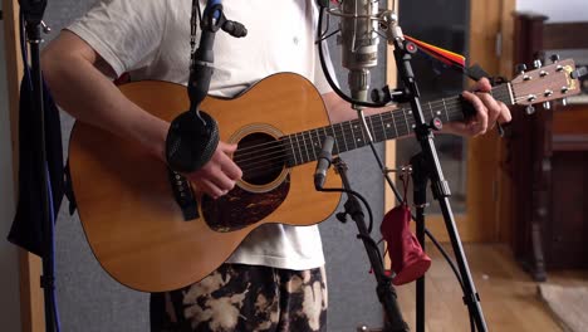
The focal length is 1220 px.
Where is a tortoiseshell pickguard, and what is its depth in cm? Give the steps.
Location: (241, 206)
Opposite edges: (204, 218), (287, 194)
Apparent size = sqrt((287 - 204)^2 + (218 - 194)^2) = 86 px
Real size: about 16.7 cm
Distance from the camera = focal length * real size / apparent size = 1220 * 16.7 / 86 = 236.9 cm
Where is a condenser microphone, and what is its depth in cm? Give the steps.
Location: (323, 162)
Opposite edges: (317, 189), (329, 136)
Apparent size = sqrt((329 - 317)^2 + (189 - 136)^2) = 54 px
Real size: about 9.1 cm
Distance from the camera = focal length * real size / apparent size = 1220 * 9.1 / 54 = 205.6 cm
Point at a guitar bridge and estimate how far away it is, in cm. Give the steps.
Location: (184, 195)
Opposite edges: (170, 169), (194, 218)
Apparent size = sqrt((194 - 170)^2 + (218 - 169)^2) = 55 px
Real size: about 10.4 cm
Distance from the camera = focal length * real size / apparent size = 1220 * 10.4 / 55 = 230.7 cm
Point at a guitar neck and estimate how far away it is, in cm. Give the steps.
Location: (378, 126)
Opposite edges: (285, 149), (511, 93)
Apparent size = sqrt((511 - 285)^2 + (149 - 93)^2) = 233 px
Real size: about 45.6 cm
Distance from the camera = focal length * real size / apparent size = 1220 * 45.6 / 233 = 238.8 cm
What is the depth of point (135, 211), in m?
2.338
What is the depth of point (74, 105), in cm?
225.8
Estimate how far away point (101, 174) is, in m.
2.331
